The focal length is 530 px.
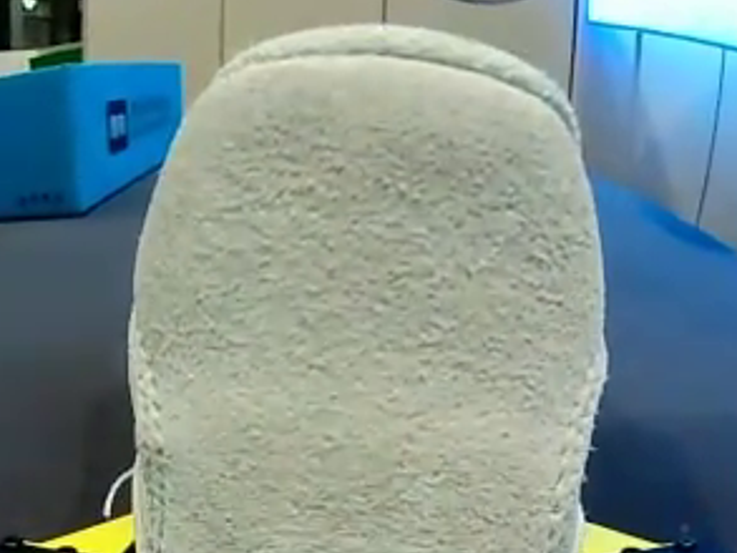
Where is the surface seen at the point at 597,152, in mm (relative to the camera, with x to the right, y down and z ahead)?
(973, -541, 2081)

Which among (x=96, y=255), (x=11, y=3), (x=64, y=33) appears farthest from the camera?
(x=64, y=33)

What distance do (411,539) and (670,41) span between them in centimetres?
250.6

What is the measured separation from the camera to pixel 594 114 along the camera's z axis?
202.0 cm

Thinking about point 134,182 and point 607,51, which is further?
point 607,51

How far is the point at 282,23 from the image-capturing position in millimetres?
2240

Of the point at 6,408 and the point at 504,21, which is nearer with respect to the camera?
the point at 6,408

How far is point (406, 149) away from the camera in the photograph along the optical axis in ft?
0.184

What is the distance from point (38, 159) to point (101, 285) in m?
0.211

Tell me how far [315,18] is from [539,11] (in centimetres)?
97.8

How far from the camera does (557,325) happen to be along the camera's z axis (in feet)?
0.192

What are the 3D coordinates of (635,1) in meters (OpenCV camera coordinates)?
(0.999, -1.049, 1.624)

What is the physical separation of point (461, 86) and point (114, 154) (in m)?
0.534

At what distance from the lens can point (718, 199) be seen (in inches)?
86.61

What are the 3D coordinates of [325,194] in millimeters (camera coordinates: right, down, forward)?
(-5, -9, 57)

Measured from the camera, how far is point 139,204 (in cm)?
47.7

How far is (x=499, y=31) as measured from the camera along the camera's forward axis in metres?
2.013

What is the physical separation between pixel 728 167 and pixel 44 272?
2731mm

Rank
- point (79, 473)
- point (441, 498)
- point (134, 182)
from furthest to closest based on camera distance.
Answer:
point (134, 182) > point (79, 473) > point (441, 498)

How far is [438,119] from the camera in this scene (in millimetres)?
56

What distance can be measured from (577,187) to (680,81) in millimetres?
2562

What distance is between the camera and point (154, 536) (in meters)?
0.060

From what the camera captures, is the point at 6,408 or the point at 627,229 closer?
the point at 6,408
